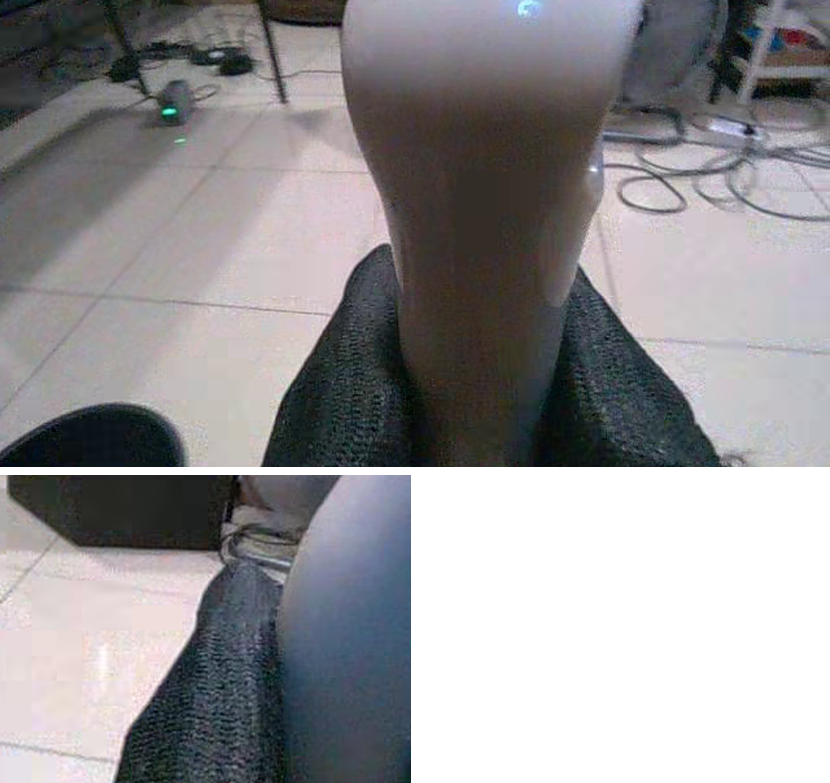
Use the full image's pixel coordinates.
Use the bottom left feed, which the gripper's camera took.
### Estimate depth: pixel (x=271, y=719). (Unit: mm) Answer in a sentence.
The estimated depth of pixel (x=271, y=719) from the camera is 62 mm.

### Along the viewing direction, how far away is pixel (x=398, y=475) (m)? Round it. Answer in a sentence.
From where the picture was taken, pixel (x=398, y=475) is about 0.06 m away.

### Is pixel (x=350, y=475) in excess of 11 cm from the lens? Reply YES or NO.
NO.

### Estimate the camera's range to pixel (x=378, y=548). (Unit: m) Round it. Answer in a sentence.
The distance between the lens and pixel (x=378, y=548) is 0.06 m.

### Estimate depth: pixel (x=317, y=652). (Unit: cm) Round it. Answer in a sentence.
Pixel (x=317, y=652) sits 7 cm from the camera.

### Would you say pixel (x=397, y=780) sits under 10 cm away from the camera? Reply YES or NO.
YES.

